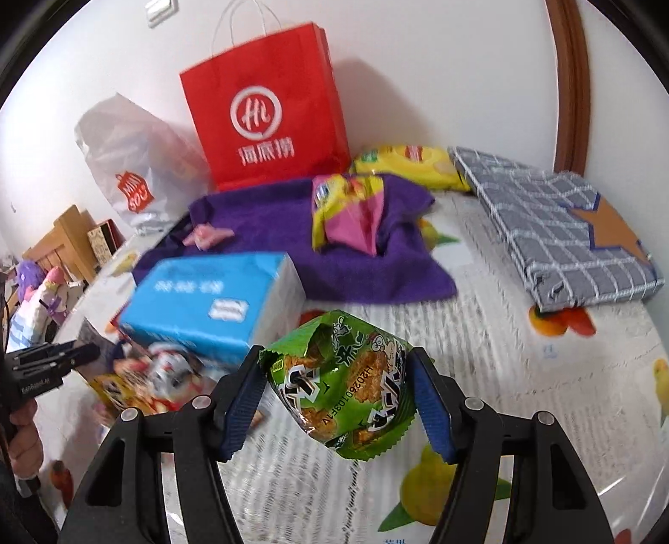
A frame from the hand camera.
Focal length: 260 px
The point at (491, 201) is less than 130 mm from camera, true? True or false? false
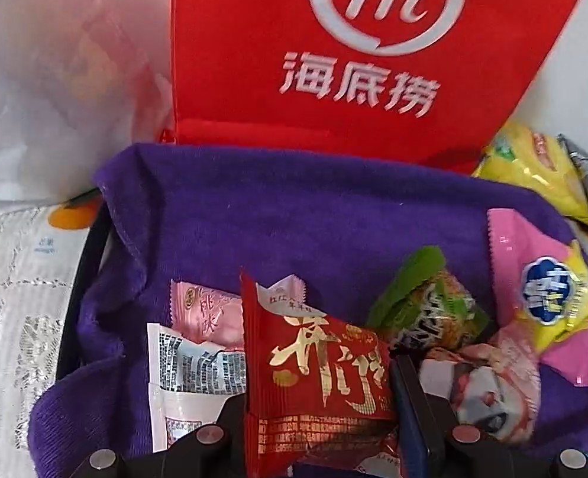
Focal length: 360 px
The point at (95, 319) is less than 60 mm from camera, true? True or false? false
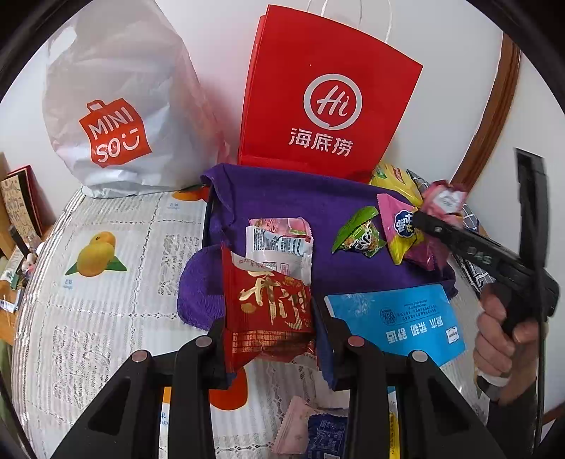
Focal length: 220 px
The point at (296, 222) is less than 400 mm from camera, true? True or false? true
